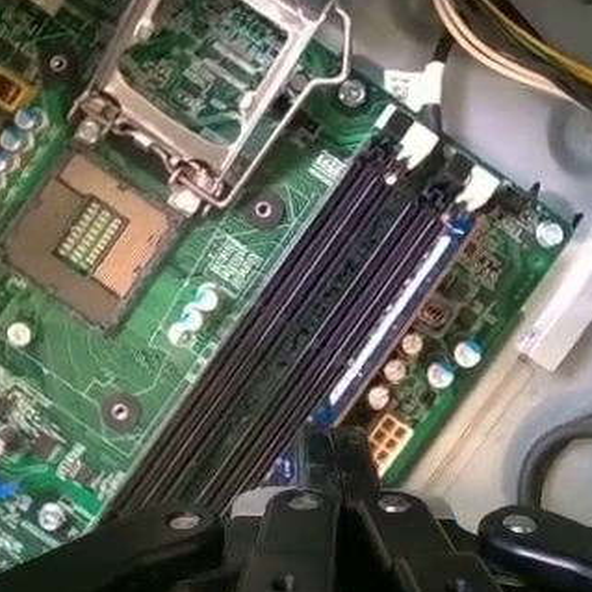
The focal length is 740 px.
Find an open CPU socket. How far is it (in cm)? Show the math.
Location: (86, 234)
Endpoints: (35, 198), (146, 277)
Apparent size = √((146 − 35)² + (277 − 198)²) = 136 px
Real size ≈ 4.0 cm
Distance = focal length × real size / apparent size = 740 × 4.0 / 136 = 21.8 cm
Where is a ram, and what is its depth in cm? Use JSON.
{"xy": [416, 288], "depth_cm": 20.7}
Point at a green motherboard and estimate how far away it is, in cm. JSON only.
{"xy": [151, 327], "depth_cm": 22.0}
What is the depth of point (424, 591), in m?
0.086
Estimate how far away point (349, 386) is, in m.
0.207
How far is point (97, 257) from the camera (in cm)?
21.8
